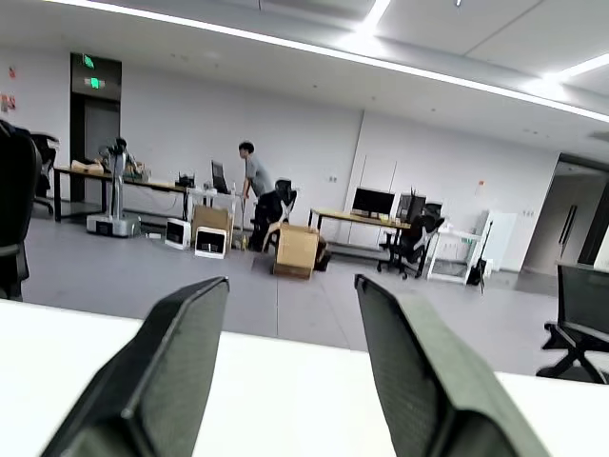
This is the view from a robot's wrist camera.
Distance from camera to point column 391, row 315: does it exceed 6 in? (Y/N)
N.
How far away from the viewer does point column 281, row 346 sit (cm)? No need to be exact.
It's roughly 42 cm from the lens.
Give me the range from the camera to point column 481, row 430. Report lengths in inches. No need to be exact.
Looks like 2 in.
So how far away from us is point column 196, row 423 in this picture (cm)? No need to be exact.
Around 7 cm.
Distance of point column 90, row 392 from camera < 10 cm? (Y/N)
Y.
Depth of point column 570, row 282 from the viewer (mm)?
It's about 1107 mm away.
